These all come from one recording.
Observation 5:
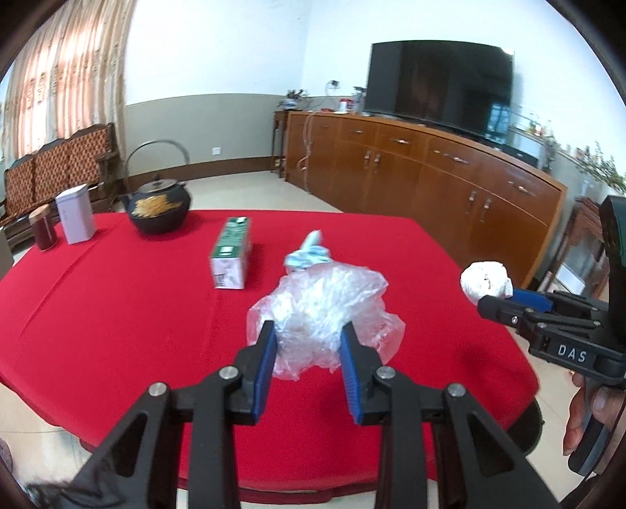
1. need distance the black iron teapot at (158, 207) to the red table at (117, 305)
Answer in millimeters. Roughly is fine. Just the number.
210
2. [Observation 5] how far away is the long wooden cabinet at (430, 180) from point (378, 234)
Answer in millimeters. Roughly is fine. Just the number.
906
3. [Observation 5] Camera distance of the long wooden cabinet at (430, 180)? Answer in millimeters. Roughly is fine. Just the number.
1116
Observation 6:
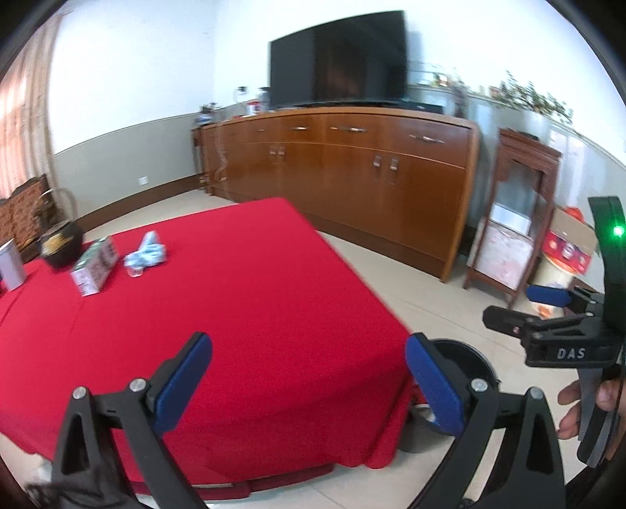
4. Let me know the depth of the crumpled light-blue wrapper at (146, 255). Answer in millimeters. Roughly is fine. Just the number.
341
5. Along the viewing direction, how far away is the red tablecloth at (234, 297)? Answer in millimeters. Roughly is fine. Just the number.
283
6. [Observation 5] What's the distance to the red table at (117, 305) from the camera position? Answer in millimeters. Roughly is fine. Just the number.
257
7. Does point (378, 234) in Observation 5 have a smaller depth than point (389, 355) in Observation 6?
Nope.
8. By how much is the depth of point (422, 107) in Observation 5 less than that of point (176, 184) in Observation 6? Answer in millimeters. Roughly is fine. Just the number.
1219
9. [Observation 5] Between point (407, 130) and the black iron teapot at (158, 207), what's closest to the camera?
black iron teapot at (158, 207)
